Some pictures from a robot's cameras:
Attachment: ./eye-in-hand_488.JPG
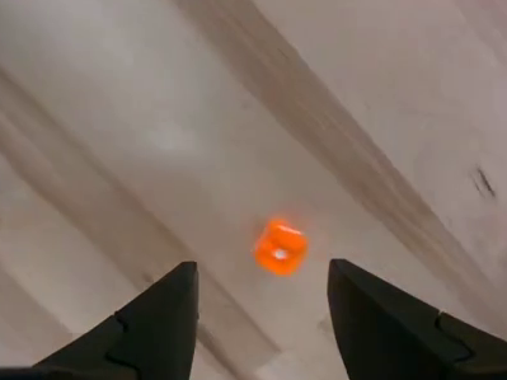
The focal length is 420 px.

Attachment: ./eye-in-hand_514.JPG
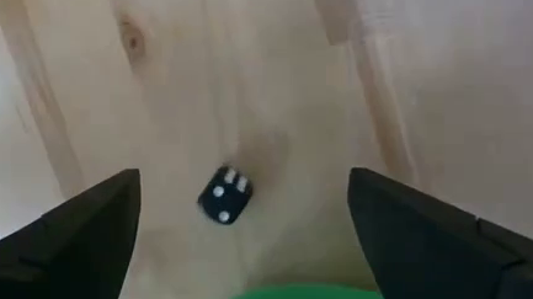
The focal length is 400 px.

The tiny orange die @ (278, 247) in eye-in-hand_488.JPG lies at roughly 15 cm from the camera.
